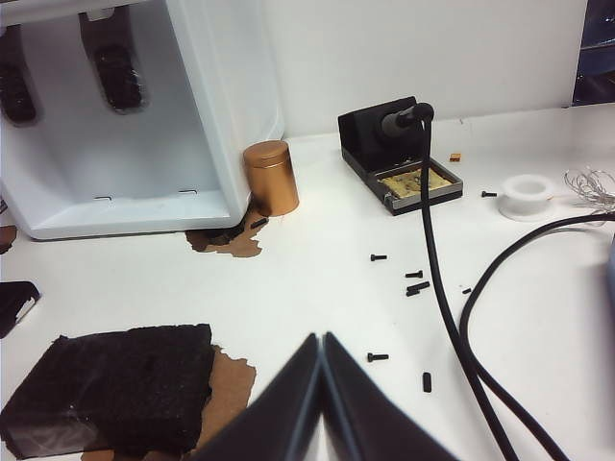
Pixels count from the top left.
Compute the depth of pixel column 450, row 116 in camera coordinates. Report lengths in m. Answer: 0.591 meters
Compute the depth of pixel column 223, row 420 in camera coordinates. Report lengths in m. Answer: 0.255 meters
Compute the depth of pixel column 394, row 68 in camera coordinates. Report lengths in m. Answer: 0.565 meters
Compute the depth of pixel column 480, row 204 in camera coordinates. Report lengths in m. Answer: 0.404 meters
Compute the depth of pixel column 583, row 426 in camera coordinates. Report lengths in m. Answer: 0.224 meters
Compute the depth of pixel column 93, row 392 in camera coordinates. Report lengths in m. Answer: 0.246 meters
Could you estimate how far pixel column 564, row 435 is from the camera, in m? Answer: 0.223 meters
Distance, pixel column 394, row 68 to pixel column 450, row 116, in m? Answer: 0.101 meters
